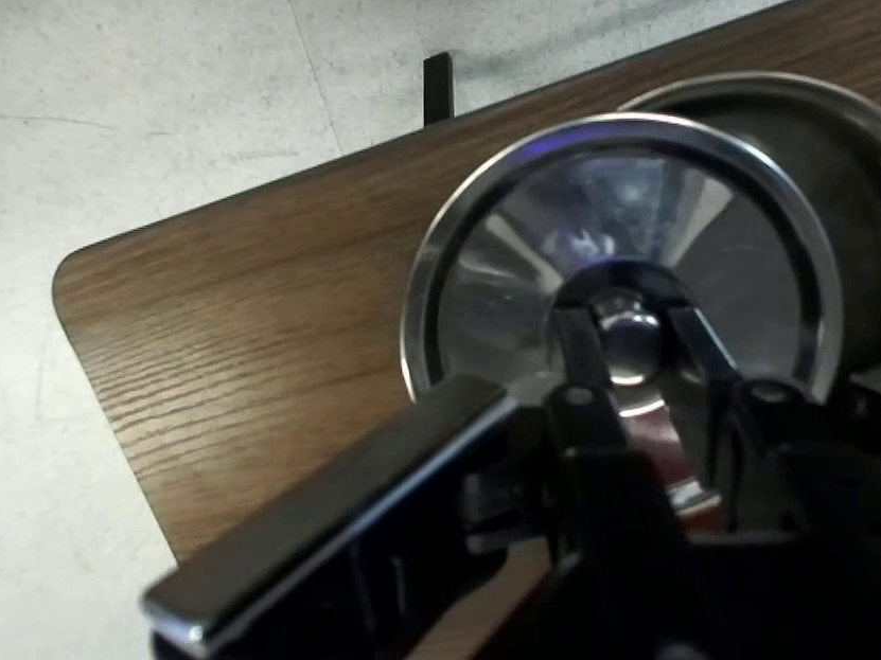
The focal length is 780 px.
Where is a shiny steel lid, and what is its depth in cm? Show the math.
Pixel: (621, 186)
Edge pixels: (414, 260), (831, 253)
Size in the image = √((831 - 414)² + (260 - 253)²) = 417 px
True size ≈ 9.6 cm
Distance from the camera = focal length · true size / size in the image = 780 · 9.6 / 417 = 18.0 cm
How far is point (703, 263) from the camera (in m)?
0.18
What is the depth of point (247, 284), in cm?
22.4
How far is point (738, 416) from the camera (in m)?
0.12
